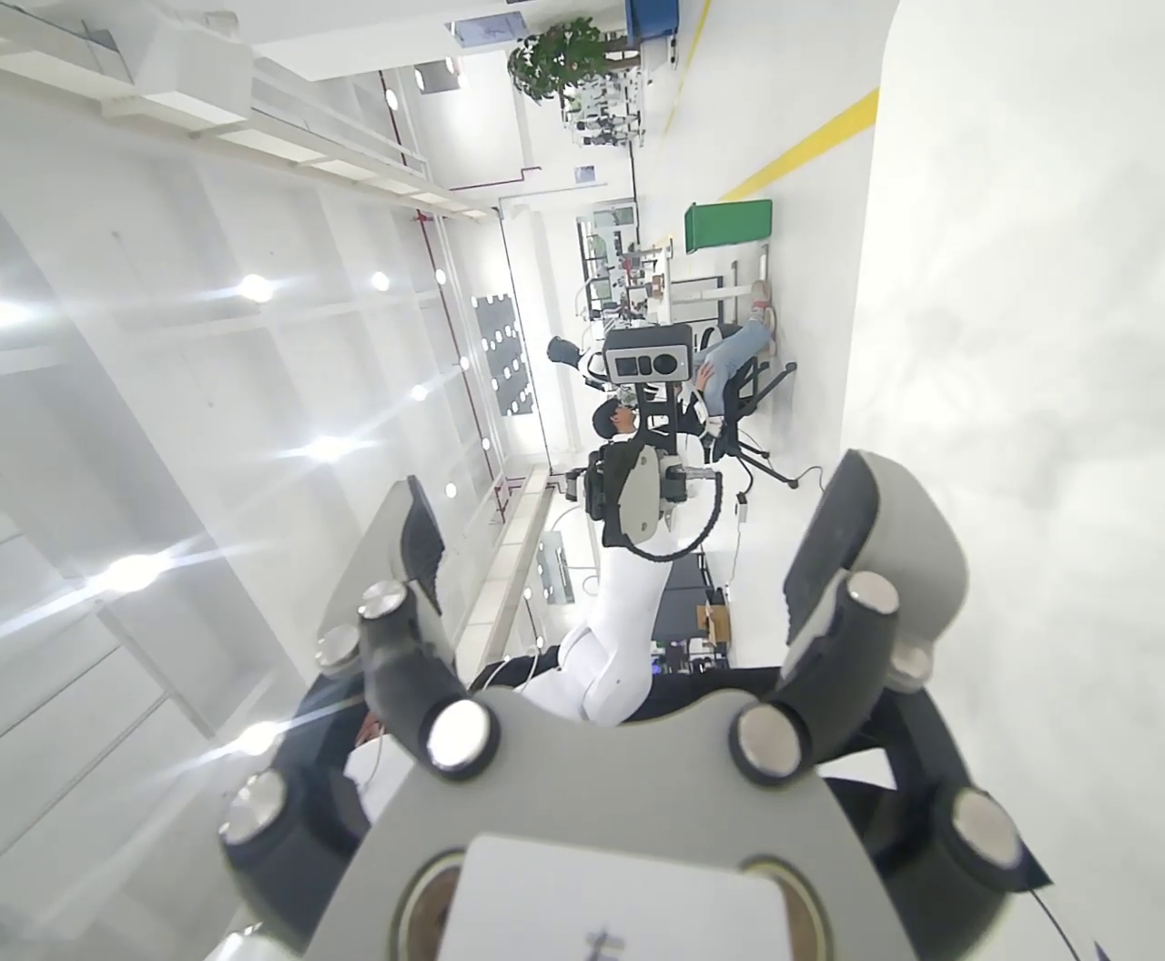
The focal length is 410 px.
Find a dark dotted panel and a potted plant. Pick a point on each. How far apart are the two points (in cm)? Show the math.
Dark dotted panel: pixel (501, 353), depth ≈ 712.1 cm
Potted plant: pixel (553, 51), depth ≈ 406.7 cm
Gap across the image ≈ 269.7 cm
Depth gap = 712.1 - 406.7 = 305.4 cm
Distance = sqrt(gap across the image^2 + depth gap^2) = sqrt(269.7^2 + 305.4^2) = 407.4 cm
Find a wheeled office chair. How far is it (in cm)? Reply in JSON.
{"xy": [734, 399], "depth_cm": 243.5}
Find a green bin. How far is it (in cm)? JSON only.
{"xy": [729, 227], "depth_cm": 232.5}
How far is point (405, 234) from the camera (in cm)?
599.8
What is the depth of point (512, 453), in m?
7.637
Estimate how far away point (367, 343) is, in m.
5.110
